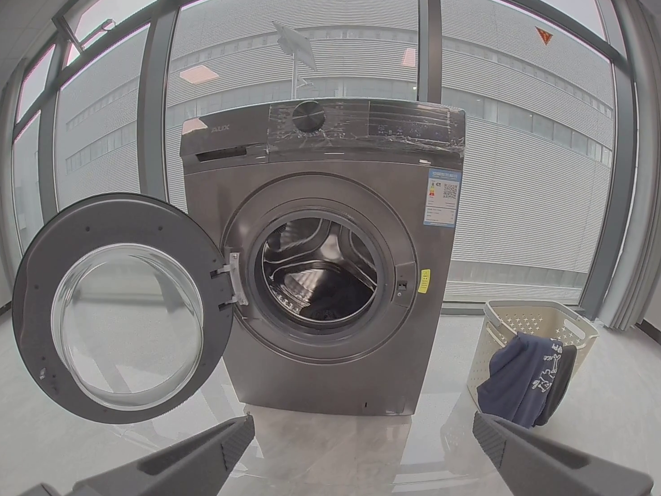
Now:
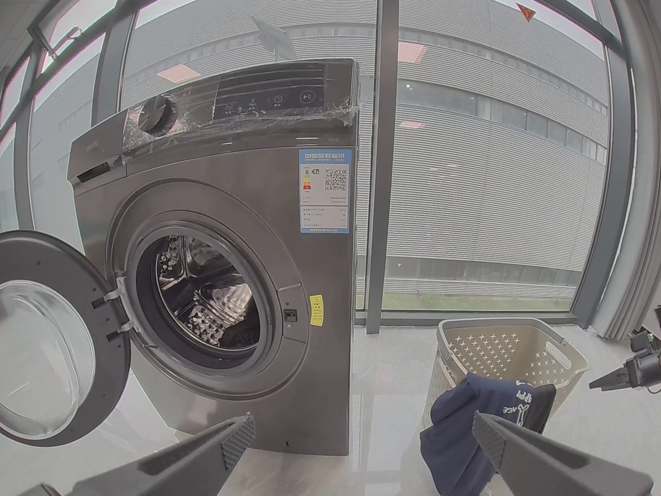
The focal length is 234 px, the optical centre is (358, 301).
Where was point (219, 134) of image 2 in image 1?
[370, 146]
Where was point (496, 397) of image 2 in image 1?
[539, 347]
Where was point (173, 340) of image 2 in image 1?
[273, 312]
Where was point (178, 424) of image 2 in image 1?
[251, 396]
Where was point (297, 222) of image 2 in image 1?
[421, 217]
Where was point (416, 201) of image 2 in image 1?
hidden
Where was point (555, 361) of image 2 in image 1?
[572, 334]
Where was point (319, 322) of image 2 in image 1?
[424, 290]
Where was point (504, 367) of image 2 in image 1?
hidden
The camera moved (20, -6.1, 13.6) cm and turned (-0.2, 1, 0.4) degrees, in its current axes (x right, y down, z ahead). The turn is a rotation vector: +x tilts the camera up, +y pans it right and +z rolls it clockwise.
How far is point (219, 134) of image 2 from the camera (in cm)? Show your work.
In image 1: (370, 146)
Lens distortion: too large to triangulate
Estimated depth ≈ 24.0 cm
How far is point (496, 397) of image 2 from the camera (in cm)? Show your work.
In image 1: (539, 347)
Lens distortion: too large to triangulate
Estimated depth ≈ 36.6 cm
